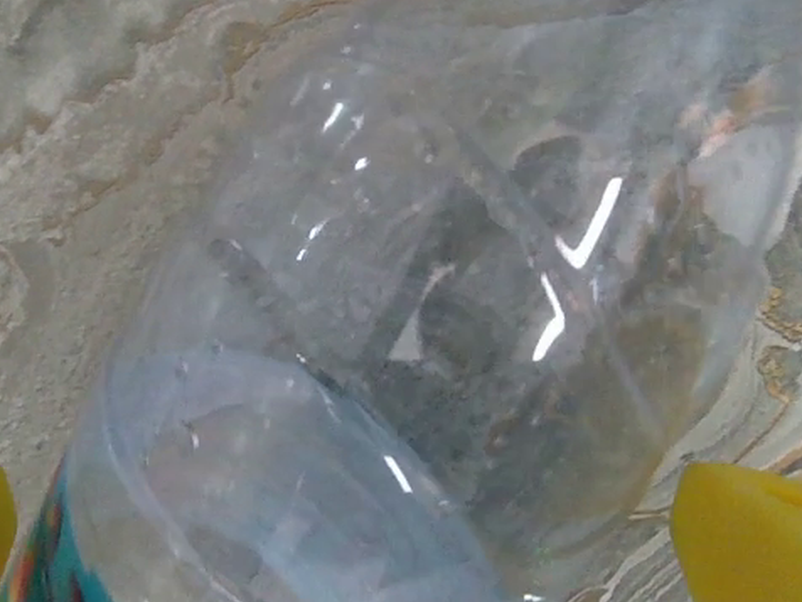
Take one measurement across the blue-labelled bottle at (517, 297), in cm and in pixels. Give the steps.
Actual size ≈ 9.8 cm
Edge pixels: (232, 162), (716, 391)
Apparent size = sqrt((716 - 232)^2 + (391 - 162)^2) = 535 px
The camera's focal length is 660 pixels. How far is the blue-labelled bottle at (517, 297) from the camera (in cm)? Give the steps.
Depth = focal length * actual size / apparent size = 660 * 9.8 / 535 = 12.1 cm
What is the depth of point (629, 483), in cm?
12.4
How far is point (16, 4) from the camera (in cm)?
13.5
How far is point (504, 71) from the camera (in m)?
0.110
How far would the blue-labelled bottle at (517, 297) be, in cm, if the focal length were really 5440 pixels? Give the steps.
Depth = focal length * actual size / apparent size = 5440 * 9.8 / 535 = 99.6 cm
